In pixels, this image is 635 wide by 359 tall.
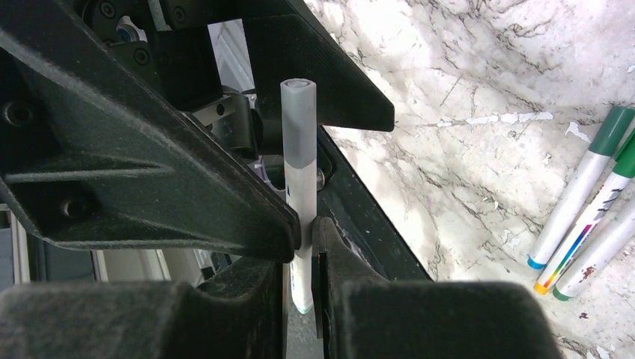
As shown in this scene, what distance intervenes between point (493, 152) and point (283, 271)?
240 mm

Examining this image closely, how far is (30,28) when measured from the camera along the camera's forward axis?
68 millimetres

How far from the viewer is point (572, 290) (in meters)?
0.22

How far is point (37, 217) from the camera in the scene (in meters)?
0.09

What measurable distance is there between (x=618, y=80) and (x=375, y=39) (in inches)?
8.19

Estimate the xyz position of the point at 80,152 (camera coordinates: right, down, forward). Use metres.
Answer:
(-0.068, -0.008, 0.092)

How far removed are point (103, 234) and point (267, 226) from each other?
55 mm

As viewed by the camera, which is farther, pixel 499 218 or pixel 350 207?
pixel 350 207

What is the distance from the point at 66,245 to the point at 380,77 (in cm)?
31.0

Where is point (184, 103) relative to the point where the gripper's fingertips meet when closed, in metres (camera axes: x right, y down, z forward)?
(-0.060, -0.057, 0.010)

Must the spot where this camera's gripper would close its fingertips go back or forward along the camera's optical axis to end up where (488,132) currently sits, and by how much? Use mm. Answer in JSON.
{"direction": "forward", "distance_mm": 115}

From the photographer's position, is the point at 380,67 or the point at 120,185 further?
the point at 380,67

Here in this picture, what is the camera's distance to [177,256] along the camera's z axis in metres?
2.02

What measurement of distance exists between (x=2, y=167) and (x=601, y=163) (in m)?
0.29

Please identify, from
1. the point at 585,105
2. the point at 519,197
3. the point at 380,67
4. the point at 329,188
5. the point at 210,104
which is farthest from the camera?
the point at 329,188

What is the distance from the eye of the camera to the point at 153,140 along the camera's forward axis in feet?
0.25

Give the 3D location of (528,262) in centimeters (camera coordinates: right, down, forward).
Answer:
(15.8, 6.2, 24.3)

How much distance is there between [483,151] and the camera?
0.27 metres

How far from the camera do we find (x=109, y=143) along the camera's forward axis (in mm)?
84

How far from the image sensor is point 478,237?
11.00 inches

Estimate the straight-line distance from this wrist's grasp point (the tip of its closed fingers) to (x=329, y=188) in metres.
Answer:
0.28

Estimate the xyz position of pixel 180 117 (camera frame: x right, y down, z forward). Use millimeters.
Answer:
(-34, -16, 78)

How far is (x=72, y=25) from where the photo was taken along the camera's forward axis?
0.07 metres

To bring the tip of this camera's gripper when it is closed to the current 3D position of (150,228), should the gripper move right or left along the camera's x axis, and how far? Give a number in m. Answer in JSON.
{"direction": "left", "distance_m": 0.044}

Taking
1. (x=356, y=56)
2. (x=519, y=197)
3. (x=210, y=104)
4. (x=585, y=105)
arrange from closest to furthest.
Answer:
(x=210, y=104), (x=585, y=105), (x=519, y=197), (x=356, y=56)

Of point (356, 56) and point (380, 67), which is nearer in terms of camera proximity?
point (380, 67)
